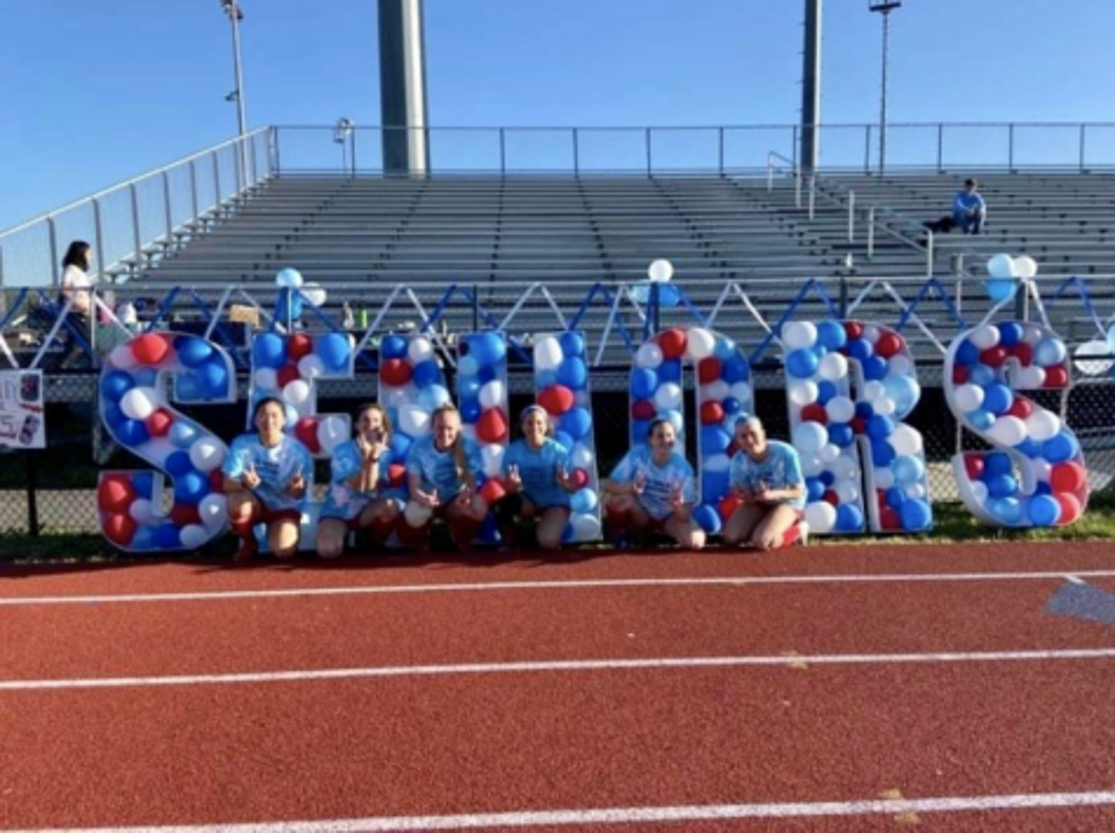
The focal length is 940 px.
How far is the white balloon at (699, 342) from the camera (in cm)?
757.4
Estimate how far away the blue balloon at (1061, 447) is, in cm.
751.2
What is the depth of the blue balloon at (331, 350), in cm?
742.2
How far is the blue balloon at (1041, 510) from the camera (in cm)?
741.0
